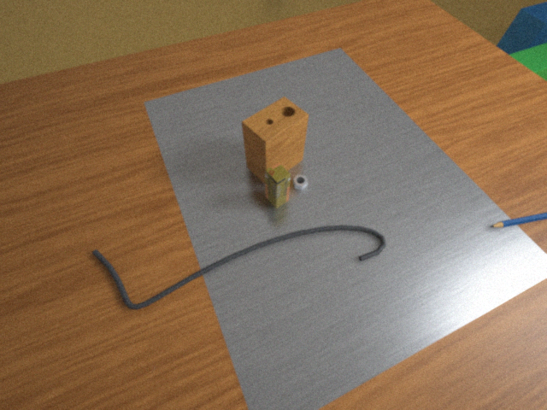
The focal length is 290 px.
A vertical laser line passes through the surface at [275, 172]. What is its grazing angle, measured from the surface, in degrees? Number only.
89
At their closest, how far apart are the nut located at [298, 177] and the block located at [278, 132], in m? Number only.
0.018
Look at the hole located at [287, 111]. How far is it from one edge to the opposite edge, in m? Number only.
0.016
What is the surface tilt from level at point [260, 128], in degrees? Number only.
0
